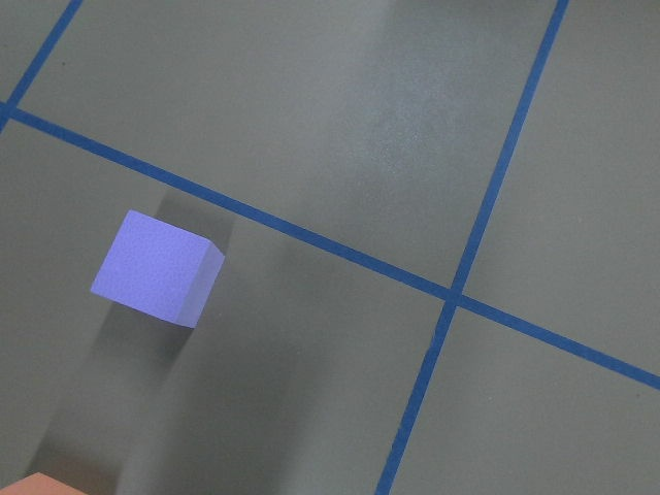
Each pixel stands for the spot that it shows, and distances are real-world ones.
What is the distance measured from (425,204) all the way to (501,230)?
0.067 meters

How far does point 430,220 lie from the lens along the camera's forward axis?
0.398m

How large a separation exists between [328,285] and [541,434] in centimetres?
20.2

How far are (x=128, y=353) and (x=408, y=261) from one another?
0.231 meters

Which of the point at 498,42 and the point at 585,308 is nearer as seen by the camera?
the point at 585,308

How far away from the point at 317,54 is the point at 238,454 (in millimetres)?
338

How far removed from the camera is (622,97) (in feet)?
1.412

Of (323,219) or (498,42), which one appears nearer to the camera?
(323,219)

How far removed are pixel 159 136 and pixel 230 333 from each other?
0.176 m

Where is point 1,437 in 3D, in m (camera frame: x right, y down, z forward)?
(-0.242, 0.141, 0.348)

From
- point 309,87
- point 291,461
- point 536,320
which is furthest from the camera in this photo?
point 309,87

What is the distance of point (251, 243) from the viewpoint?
386mm

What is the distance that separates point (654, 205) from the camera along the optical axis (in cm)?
41.0

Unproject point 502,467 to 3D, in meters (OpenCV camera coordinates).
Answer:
(0.131, 0.169, 0.361)

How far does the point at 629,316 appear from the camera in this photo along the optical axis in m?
0.390

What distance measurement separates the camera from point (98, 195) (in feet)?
1.273

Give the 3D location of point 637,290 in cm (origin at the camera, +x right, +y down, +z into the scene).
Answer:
(25.6, 3.7, 39.5)

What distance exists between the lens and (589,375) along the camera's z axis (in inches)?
14.91

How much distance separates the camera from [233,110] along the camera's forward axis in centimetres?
40.9

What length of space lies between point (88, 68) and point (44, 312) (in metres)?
0.210

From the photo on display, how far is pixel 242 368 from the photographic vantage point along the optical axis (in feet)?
1.202

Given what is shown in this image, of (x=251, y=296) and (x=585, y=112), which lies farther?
(x=585, y=112)

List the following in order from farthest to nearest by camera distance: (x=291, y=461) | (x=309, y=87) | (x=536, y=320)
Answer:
1. (x=309, y=87)
2. (x=536, y=320)
3. (x=291, y=461)
